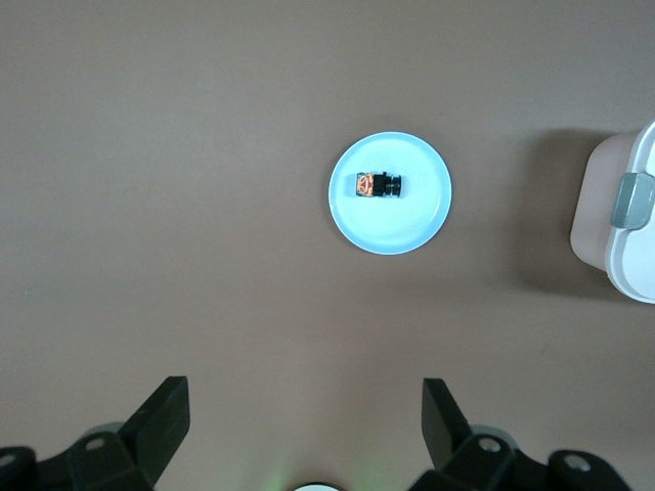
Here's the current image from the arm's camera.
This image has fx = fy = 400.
the point at (89,376) observed depth: 701 mm
est. distance the point at (601,192) to the point at (89,376): 869 mm
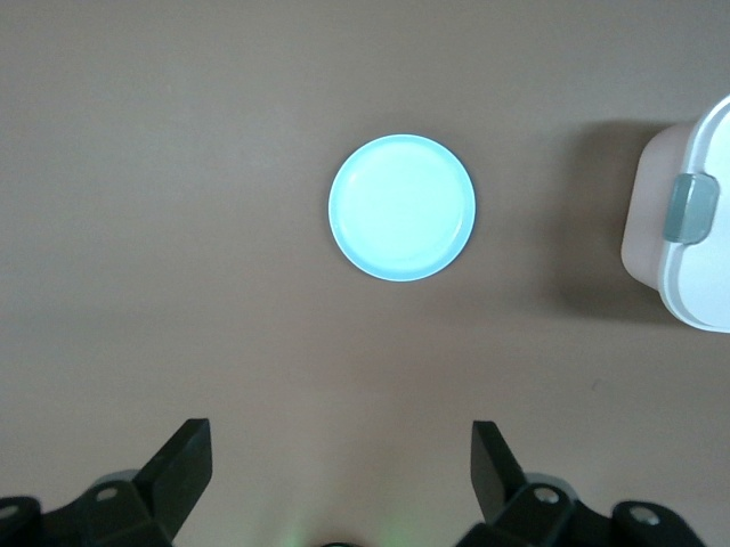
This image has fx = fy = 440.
the point at (244,300) observed depth: 619 mm
est. distance the point at (259,26) to the point at (112,91): 210 mm
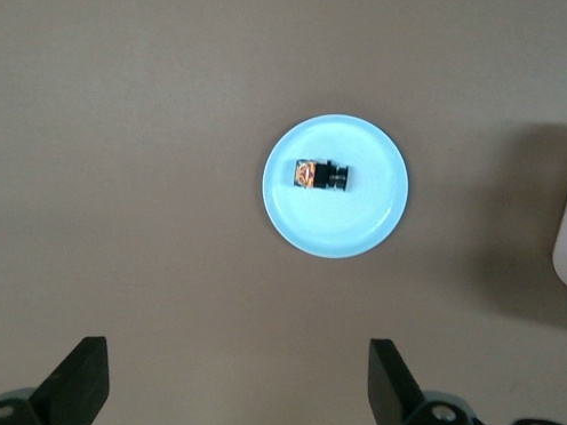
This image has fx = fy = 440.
the point at (89,173) observed depth: 618 mm
est. distance the point at (538,145) to the point at (273,400): 500 mm
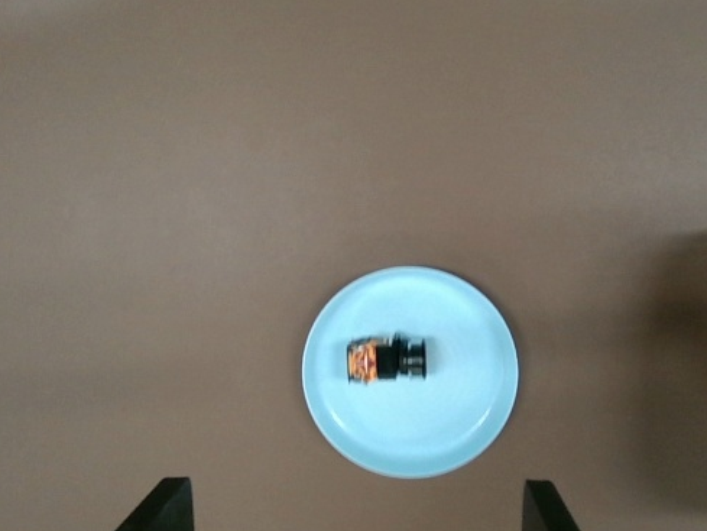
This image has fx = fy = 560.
the point at (373,426) observed depth: 497 mm
est. distance the point at (701,378) to the point at (291,478): 382 mm
